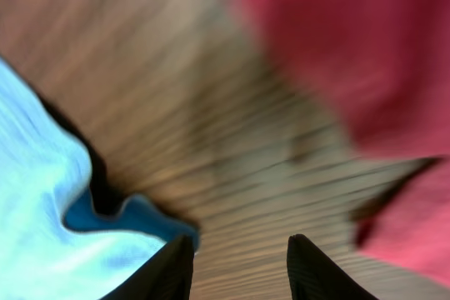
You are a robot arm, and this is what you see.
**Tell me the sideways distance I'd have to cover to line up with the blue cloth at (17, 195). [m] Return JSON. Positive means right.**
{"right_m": -0.112}

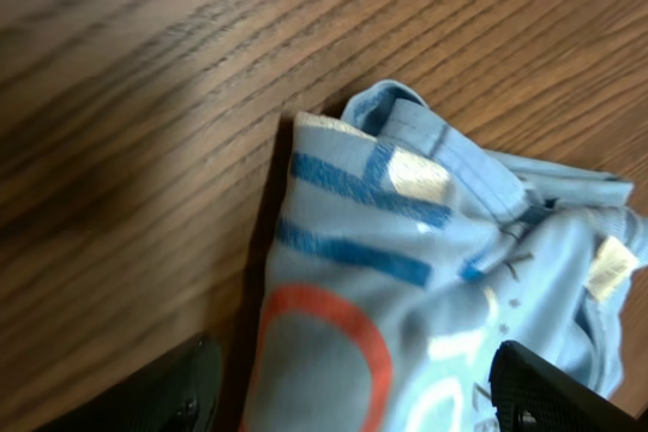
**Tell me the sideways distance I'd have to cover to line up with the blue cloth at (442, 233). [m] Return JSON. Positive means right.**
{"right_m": 0.028}

